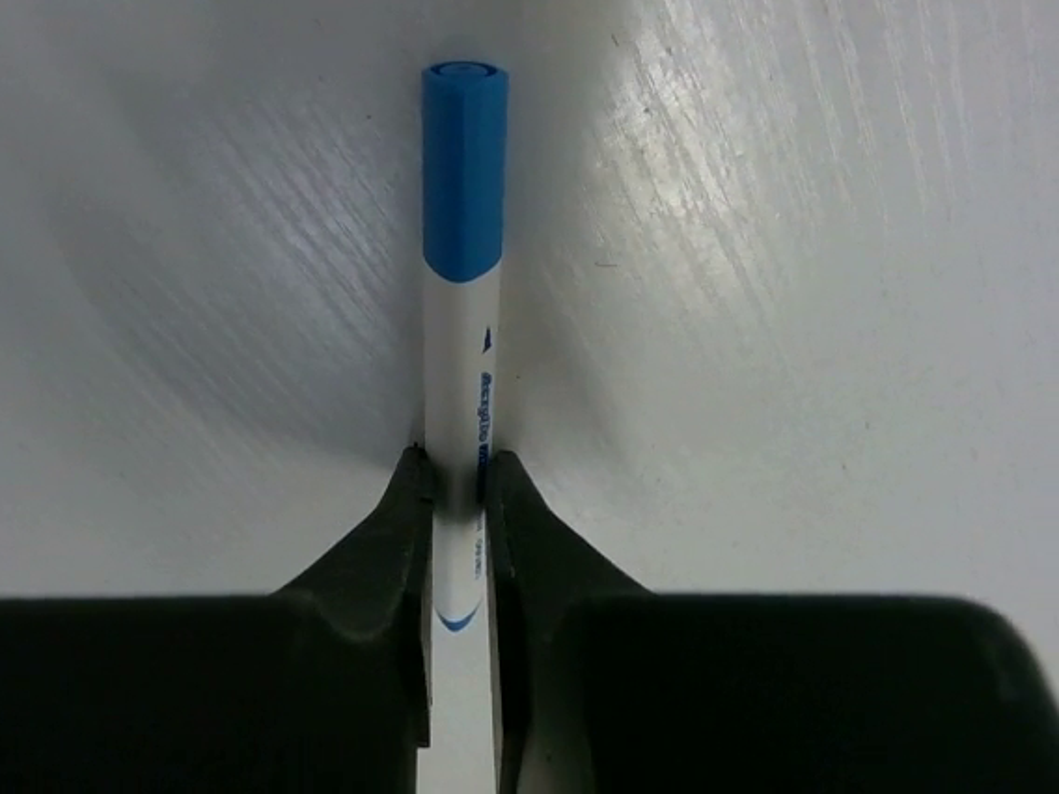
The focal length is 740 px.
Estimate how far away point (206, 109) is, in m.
0.109
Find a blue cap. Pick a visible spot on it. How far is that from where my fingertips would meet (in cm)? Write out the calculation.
Where the fingertips would meet: pixel (462, 462), depth: about 14.9 cm
Blue cap: pixel (465, 94), depth: about 9.9 cm
Forward = object depth - fingertip depth = 9.9 - 14.9 = -5.0 cm
Right of the fingertips: about 0.1 cm
Down from the fingertips: about -5.7 cm
Distance = sqrt(forward^2 + right^2 + down^2) = sqrt((-5.0)^2 + 0.1^2 + (-5.7)^2) = 7.6 cm
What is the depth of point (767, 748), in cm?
3.0
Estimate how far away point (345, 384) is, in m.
0.139
